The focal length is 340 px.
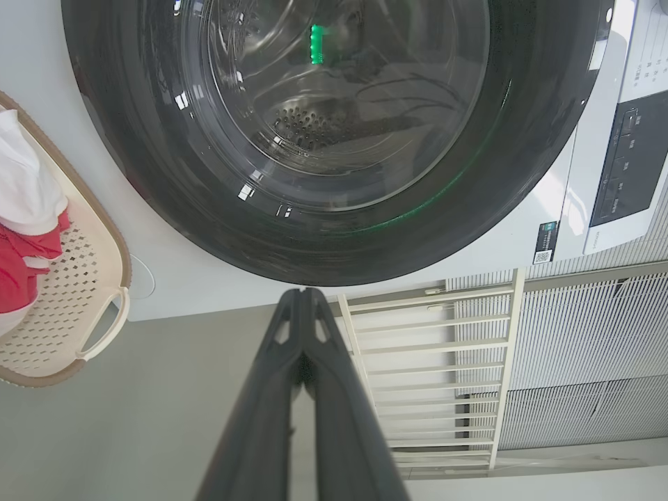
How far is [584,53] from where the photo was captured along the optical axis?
303 mm

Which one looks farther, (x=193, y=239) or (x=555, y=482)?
(x=555, y=482)

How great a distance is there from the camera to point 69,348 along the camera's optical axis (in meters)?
0.40

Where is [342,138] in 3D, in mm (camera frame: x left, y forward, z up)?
(-10, 443, 144)

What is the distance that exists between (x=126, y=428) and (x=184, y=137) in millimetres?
559

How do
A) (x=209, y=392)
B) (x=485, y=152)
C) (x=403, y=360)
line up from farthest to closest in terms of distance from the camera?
1. (x=403, y=360)
2. (x=209, y=392)
3. (x=485, y=152)

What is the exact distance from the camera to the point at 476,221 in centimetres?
41.1

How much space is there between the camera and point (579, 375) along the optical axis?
2.22 m

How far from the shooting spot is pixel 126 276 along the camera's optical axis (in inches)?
18.63

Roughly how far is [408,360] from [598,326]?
1.09 m

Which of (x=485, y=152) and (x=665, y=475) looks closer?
(x=485, y=152)

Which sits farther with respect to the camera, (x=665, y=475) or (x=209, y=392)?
(x=665, y=475)

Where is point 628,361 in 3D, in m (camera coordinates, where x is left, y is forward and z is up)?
(-1.819, 2.131, -0.686)

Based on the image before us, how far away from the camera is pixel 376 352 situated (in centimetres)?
212.1

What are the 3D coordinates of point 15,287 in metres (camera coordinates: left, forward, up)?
(0.390, 0.366, -0.045)

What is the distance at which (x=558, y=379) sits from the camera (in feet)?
7.40

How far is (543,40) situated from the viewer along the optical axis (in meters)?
0.31

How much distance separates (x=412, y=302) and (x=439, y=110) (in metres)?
1.62

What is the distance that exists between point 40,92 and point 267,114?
0.29 meters

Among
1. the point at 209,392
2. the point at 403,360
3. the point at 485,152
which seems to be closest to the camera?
the point at 485,152

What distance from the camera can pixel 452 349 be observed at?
2.05 meters

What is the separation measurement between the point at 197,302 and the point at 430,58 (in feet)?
1.51

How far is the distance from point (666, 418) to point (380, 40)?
3.35 metres
